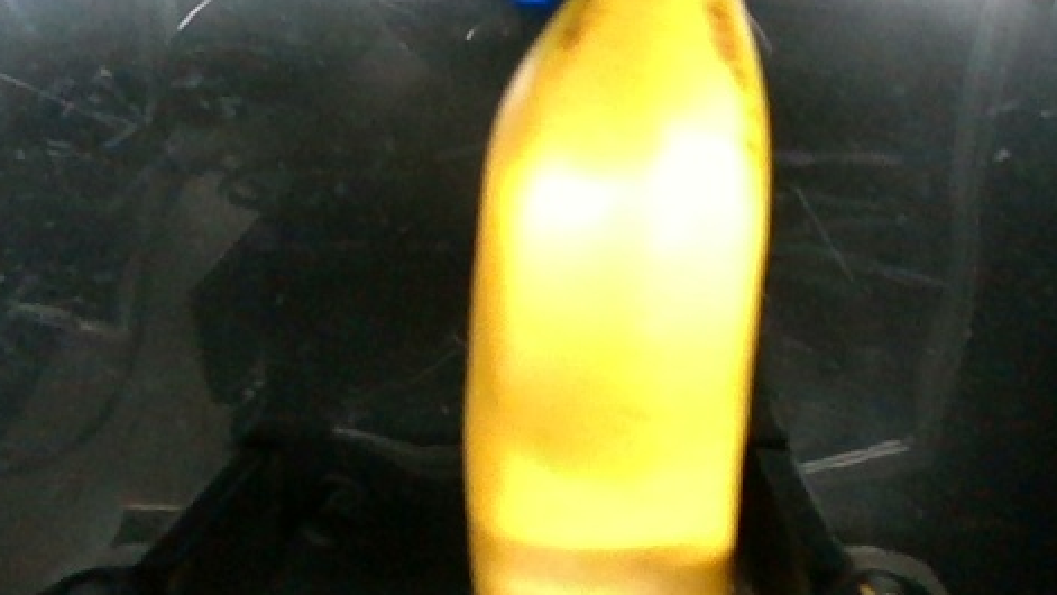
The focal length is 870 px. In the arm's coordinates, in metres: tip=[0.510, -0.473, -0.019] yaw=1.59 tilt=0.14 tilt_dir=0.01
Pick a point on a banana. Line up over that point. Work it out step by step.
Banana: at (620, 326)
Where the gripper would land: (515, 507)
Offset right in the picture ~ 0.017 m
Offset up in the picture ~ 0.056 m
Picture right, in the arm's axes = (cos(yaw), sin(yaw)) = (cos(1.59), sin(1.59)) = (-0.019, 1.000)
Picture up, in the arm's axes = (-sin(yaw), cos(yaw)) = (-1.000, -0.019)
Move = offset right * picture right + offset up * picture up = 0.017 * (-0.019, 1.000) + 0.056 * (-1.000, -0.019) = (-0.056, 0.016) m
Target = tip + move = (0.510, -0.473) + (-0.056, 0.016) = (0.454, -0.457) m
Length of the move = sqrt((-0.056)**2 + 0.016**2) = 0.058 m
Lined up to begin with (within 0.02 m)? 0.058 >= 0.02, so no
